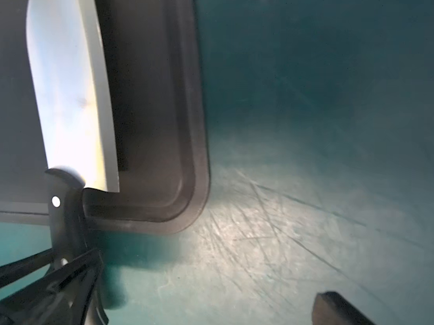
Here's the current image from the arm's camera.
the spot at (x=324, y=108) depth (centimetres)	16
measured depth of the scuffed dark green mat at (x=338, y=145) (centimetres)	16
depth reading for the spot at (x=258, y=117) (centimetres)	16
